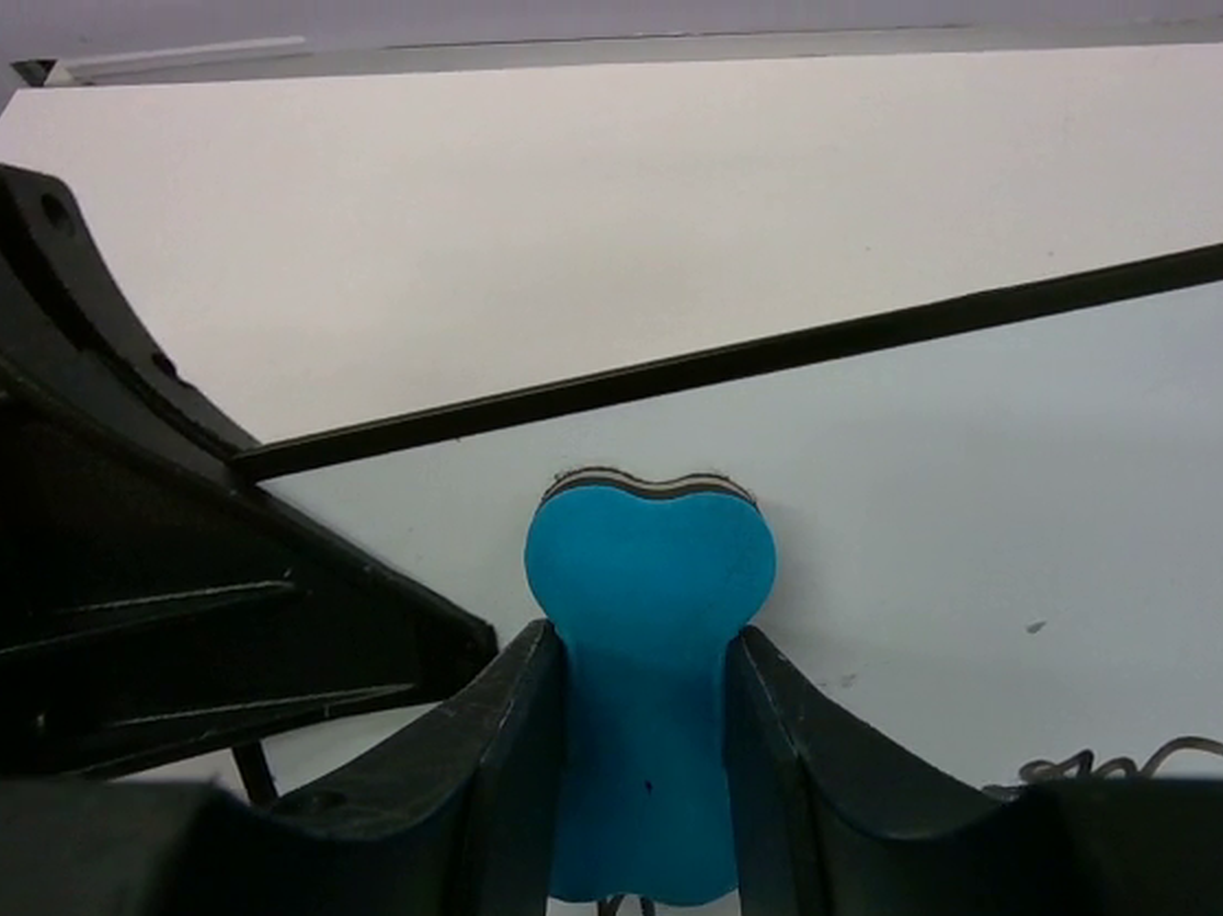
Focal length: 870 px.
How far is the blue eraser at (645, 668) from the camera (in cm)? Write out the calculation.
Physical size ≈ 6.8 cm
Edges: (635, 894), (654, 483)
Size in pixels = sqrt((654 - 635)^2 + (894 - 483)^2) = 411 px
Distance = focal length * physical size / size in pixels = 870 * 6.8 / 411 = 14.4 cm
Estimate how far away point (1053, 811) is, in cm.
3.5
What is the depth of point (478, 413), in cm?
14.6
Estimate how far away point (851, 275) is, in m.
0.337
